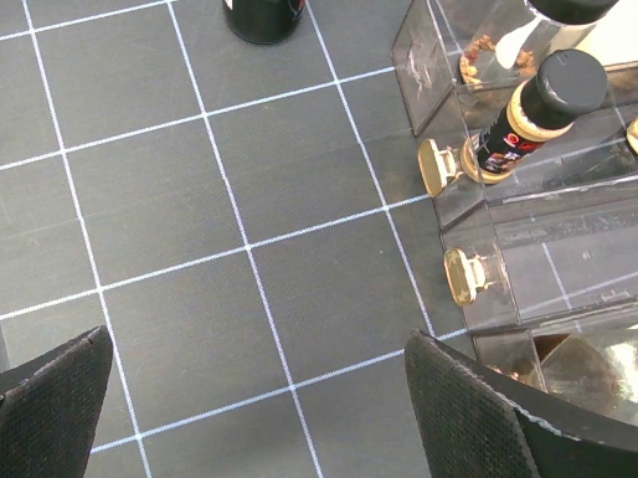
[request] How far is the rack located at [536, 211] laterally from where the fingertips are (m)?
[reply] 0.204 m to the right
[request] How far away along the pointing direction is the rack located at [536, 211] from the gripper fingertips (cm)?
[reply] 19.1 cm
